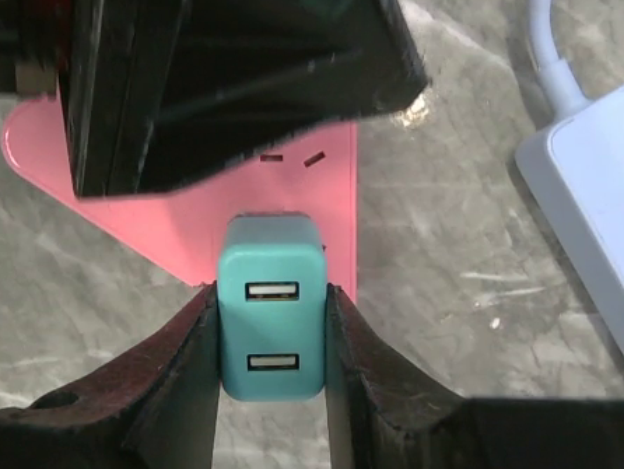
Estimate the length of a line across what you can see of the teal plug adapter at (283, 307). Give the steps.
True size ≈ 2.5 cm
Edges: (220, 309), (324, 306)
Size in pixels = √((324 - 220)² + (309 - 306)²) = 104 px
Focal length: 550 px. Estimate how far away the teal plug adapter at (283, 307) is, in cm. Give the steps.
Distance = focal length × true size / size in pixels = 550 × 2.5 / 104 = 13.2 cm
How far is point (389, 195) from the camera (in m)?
0.21
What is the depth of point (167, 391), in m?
0.08
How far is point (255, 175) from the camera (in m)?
0.18
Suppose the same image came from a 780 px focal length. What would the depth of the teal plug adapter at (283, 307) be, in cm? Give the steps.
Distance = focal length × true size / size in pixels = 780 × 2.5 / 104 = 18.8 cm
